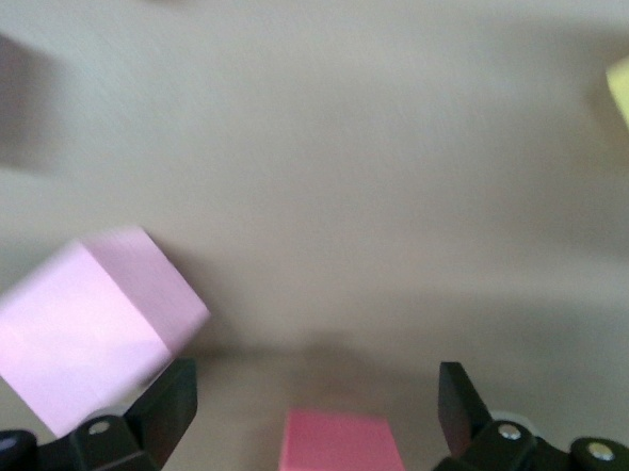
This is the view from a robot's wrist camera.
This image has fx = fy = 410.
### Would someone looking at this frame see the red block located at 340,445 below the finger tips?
Yes.

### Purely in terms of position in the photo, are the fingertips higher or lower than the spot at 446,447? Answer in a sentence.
In the photo, the fingertips appear higher than the spot at 446,447.

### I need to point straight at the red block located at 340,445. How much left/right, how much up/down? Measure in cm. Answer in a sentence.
The end effector points straight at the red block located at 340,445 after shifting 0.8 cm right and 5.4 cm down.

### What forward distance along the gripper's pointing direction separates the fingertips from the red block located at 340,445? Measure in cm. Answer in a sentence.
The forward distance from the fingertips along the gripper's pointing direction to the red block located at 340,445 is 4.1 cm.

